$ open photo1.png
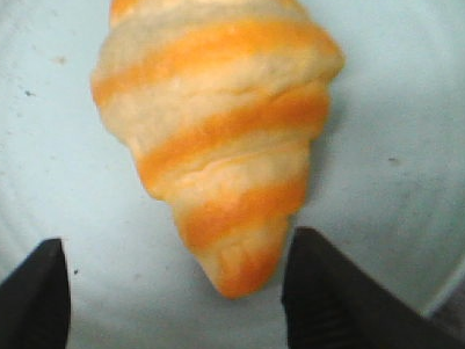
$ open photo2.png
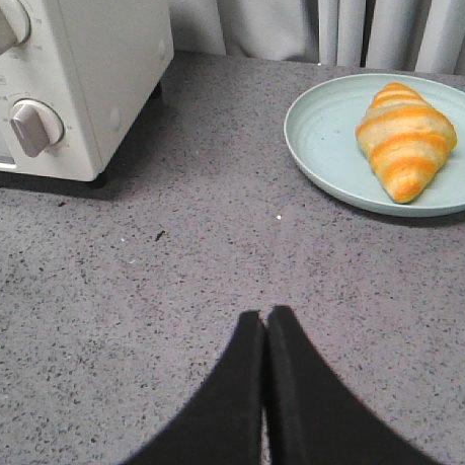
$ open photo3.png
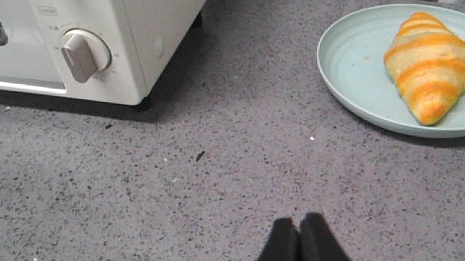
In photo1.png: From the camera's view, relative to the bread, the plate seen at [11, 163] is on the left.
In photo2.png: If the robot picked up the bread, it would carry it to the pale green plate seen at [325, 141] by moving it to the left in the frame.
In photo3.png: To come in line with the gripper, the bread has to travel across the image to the left.
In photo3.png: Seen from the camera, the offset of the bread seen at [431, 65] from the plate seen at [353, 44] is 6.0 cm to the right, 3.3 cm down and 8.6 cm back.
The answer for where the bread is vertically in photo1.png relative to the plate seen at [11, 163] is up.
